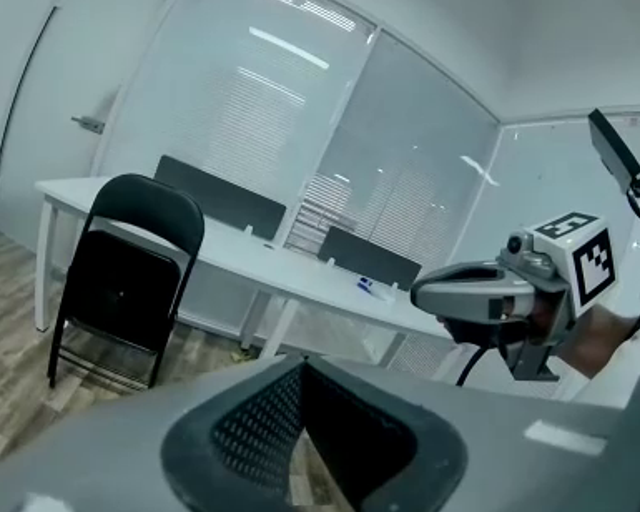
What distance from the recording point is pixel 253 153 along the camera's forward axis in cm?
134.1

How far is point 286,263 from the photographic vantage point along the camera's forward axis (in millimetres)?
1267

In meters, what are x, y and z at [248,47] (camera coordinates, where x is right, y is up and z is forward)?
(-0.400, 1.214, 1.142)

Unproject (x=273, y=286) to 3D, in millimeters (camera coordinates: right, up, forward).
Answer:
(-185, -125, 989)

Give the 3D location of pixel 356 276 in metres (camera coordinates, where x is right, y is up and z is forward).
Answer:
(0.240, -0.137, 1.640)

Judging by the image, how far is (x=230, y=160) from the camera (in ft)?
4.328

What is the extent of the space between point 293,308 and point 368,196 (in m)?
0.912

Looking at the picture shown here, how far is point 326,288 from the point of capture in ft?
3.931

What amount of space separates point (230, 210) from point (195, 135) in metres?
0.484

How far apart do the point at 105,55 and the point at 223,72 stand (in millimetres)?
791

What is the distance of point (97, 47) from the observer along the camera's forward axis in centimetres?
88.5

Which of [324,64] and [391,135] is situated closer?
[324,64]

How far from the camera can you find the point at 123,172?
117.0 cm

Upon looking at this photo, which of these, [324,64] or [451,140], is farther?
[451,140]

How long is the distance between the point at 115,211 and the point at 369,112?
4.851 feet

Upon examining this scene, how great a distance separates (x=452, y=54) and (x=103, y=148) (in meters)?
2.466

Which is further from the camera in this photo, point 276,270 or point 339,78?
point 339,78

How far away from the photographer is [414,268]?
1.814 m

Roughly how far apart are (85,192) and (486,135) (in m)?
2.609

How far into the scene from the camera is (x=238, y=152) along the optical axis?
51.83 inches

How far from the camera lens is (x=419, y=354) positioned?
1822 millimetres
